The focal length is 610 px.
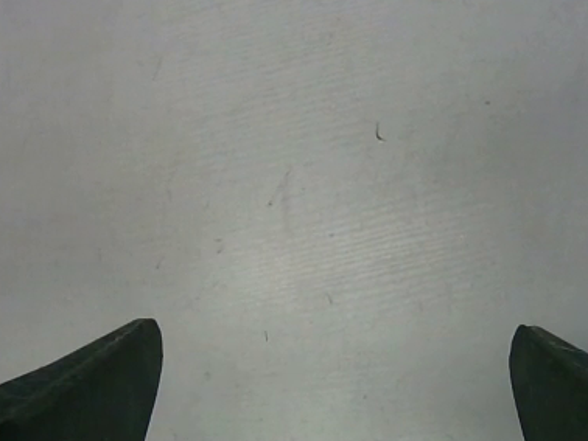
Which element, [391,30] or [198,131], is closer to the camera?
[391,30]

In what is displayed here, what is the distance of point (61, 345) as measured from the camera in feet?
1.14

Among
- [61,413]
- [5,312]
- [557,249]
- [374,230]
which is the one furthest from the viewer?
[5,312]

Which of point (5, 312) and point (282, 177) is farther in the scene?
point (5, 312)

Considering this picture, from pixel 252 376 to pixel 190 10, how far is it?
200 mm

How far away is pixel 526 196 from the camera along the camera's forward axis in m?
0.28

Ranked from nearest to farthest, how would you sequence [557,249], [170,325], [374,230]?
[557,249]
[374,230]
[170,325]

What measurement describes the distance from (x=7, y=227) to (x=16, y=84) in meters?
0.08

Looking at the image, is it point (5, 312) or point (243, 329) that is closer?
point (243, 329)

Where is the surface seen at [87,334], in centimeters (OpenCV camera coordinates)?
(-11.2, 6.3, 34.2)

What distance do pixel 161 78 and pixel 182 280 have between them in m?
0.11

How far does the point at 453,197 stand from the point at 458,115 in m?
0.04

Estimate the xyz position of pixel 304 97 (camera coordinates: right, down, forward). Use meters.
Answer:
(0.006, -0.063, 0.319)

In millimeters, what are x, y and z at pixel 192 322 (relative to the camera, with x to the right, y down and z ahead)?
(-53, 54, 324)

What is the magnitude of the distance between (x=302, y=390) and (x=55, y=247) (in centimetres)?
16.3

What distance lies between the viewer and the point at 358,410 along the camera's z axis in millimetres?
292

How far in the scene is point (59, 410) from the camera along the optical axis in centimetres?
9.8

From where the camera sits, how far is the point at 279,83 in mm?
324

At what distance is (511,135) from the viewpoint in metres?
0.29

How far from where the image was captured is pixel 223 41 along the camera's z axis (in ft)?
1.11

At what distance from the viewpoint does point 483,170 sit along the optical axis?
287mm

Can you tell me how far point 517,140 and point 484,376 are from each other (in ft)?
0.37

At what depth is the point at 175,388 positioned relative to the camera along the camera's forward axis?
1.059 ft
